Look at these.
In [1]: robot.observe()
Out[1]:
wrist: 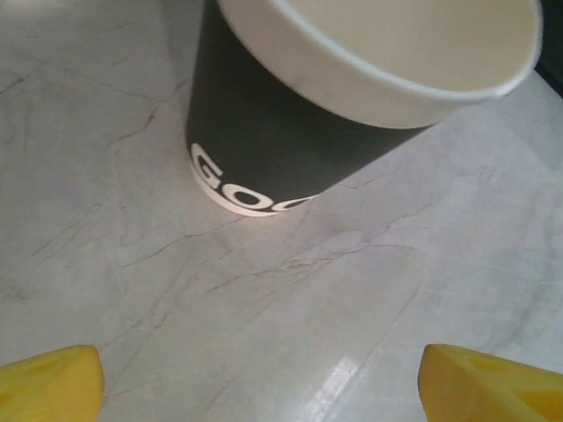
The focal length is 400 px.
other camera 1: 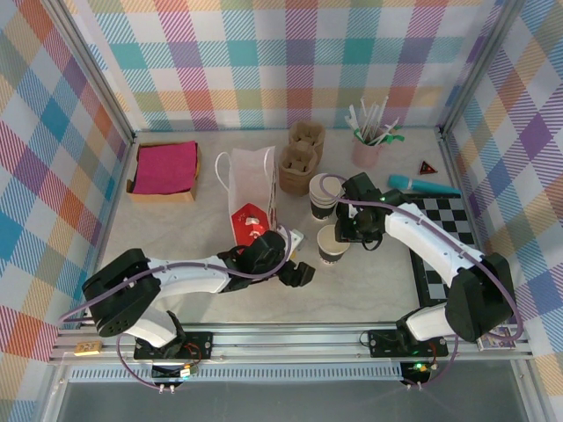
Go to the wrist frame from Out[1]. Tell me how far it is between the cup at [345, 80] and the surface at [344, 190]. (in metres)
Approximately 0.126 metres
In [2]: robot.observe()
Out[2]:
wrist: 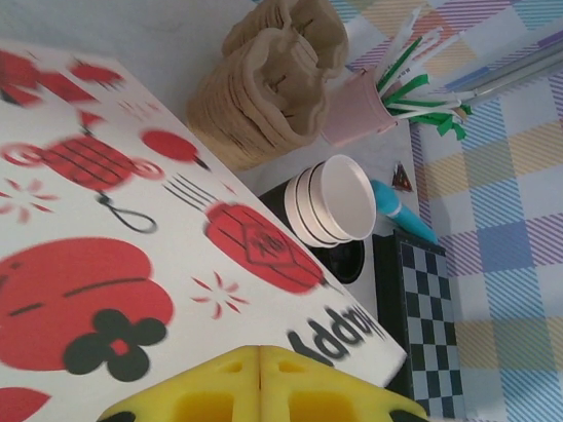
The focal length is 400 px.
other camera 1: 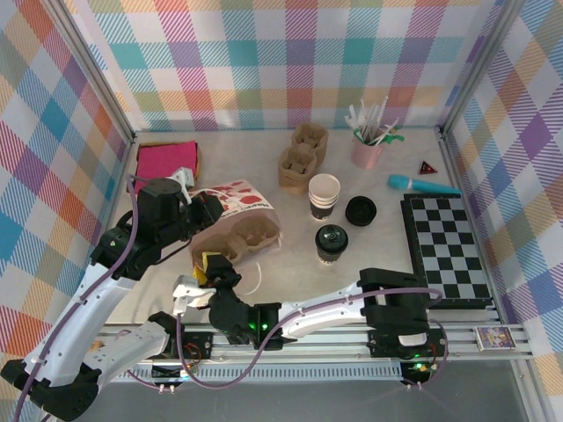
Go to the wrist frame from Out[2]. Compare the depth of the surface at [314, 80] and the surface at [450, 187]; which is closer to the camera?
The surface at [314, 80]
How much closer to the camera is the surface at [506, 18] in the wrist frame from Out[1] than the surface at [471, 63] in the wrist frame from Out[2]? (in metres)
0.713 metres
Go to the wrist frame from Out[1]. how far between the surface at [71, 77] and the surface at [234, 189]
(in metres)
Approximately 0.090 metres
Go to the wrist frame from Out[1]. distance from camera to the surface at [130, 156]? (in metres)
Approximately 0.167 metres
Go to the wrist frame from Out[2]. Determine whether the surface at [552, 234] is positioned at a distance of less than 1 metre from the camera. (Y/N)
Y
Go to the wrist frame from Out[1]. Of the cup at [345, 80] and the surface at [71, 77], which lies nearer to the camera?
The cup at [345, 80]
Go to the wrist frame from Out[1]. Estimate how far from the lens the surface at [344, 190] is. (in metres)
Approximately 0.205 metres
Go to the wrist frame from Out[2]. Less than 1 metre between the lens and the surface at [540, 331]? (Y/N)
Y
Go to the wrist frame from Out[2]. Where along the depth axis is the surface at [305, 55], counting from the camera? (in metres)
Approximately 0.424 metres
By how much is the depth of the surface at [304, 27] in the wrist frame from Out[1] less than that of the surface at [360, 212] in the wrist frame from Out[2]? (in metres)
0.349 metres
